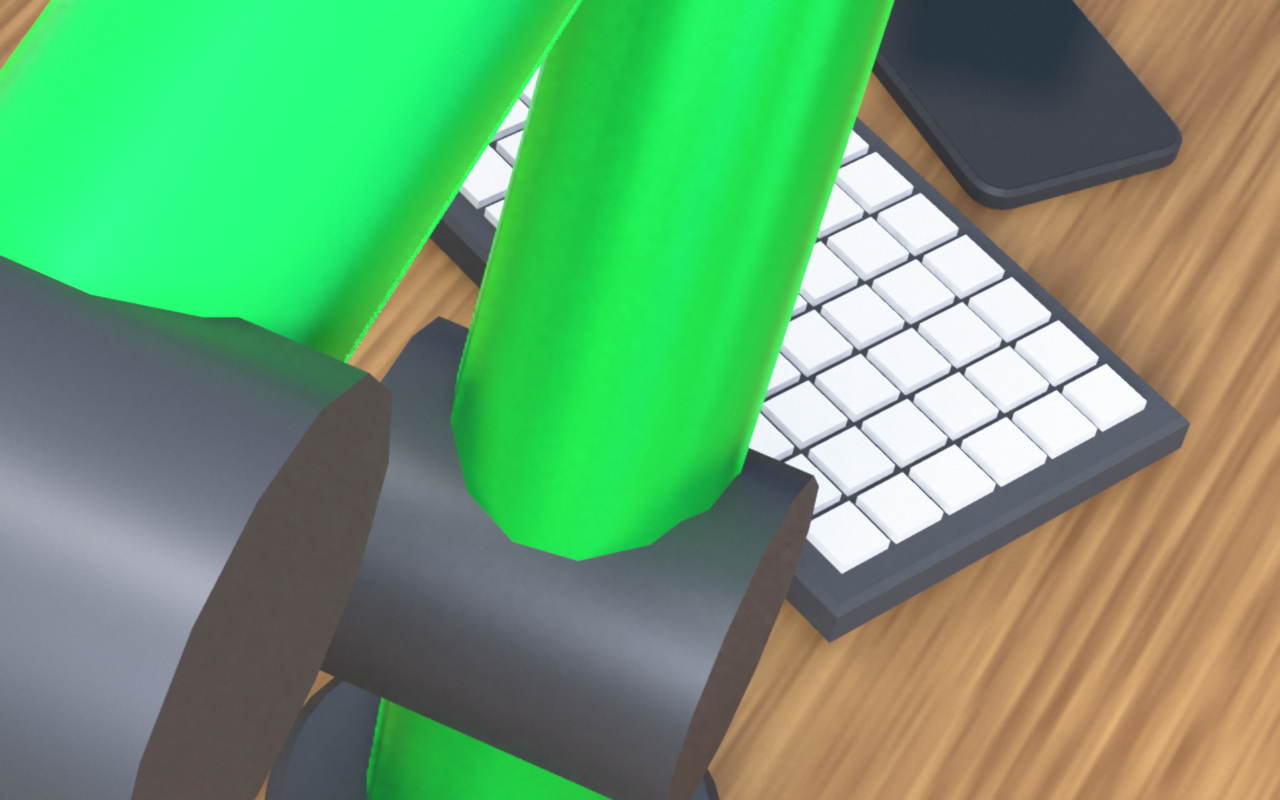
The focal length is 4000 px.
### How far back from the lens is point (957, 443)?
105.8 cm

### How far back from the lens is point (679, 782)?
84.5 cm

### How far back from the lens is point (596, 798)?
87.8 cm

### How far back from the lens is point (1012, 391)?
107.0 cm

### How far back from the lens is point (983, 247)?
111.1 cm

### How far back from the lens is point (1002, 449)?
105.5 cm

### Can you tell how far point (323, 679) is from the camera?
98.6 cm

### I want to know how far point (957, 443) is from point (323, 679).
18.6 cm

